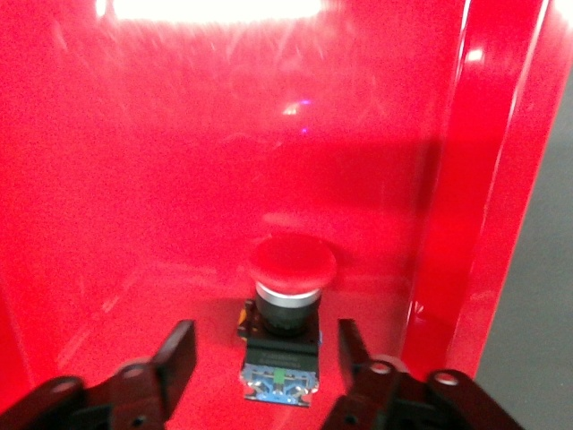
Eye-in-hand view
(1) The red cap — depth? Roughly is fine.
Solution: 14 centimetres
(2) I'm aiming for the red cap: left or right from here?
Solution: right
(3) How much up-down offset separates the red cap from the TCP's approach line in the tool frame? Roughly is fine.
Solution: up: 5 centimetres
